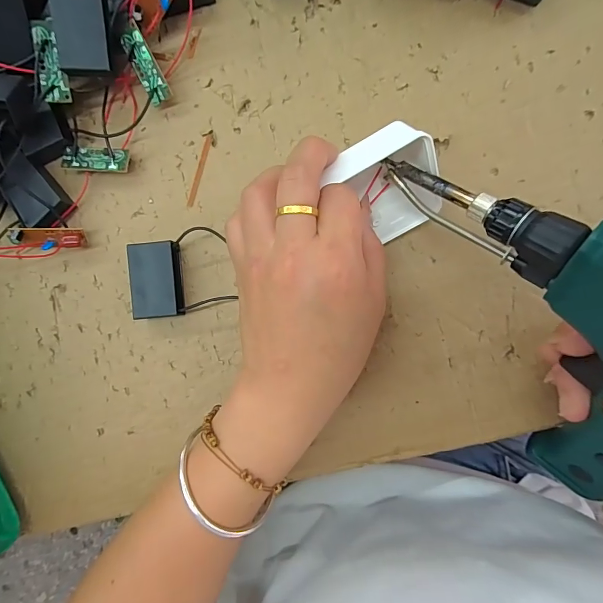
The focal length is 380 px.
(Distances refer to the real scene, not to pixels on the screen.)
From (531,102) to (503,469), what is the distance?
280mm

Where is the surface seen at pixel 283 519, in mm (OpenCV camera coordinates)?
(-15, 171, 302)

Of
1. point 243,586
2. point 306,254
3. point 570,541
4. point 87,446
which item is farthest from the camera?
point 243,586

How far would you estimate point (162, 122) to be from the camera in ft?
0.808

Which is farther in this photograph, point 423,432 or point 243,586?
point 243,586

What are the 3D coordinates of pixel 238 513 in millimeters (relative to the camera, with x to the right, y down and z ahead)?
(-32, 106, 190)

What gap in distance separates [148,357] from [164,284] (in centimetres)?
5.5

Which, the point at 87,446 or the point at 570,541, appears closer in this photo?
the point at 570,541

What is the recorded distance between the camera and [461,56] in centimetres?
23.7

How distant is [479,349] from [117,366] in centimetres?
23.1

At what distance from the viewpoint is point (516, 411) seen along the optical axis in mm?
242

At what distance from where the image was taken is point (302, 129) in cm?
24.3

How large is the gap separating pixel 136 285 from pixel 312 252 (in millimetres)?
126

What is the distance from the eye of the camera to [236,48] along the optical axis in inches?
9.55

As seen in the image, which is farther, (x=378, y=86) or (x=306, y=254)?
(x=378, y=86)

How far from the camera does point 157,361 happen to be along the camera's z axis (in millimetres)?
249

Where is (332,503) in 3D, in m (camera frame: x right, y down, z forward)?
(0.023, 0.159, 0.306)

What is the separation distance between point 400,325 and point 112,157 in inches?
8.30

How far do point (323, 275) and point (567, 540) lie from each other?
19.9cm

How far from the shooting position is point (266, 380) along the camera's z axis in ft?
0.617

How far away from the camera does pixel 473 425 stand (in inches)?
9.49

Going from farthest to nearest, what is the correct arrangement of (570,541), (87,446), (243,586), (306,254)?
(243,586) > (87,446) > (570,541) > (306,254)

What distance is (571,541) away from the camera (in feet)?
0.715
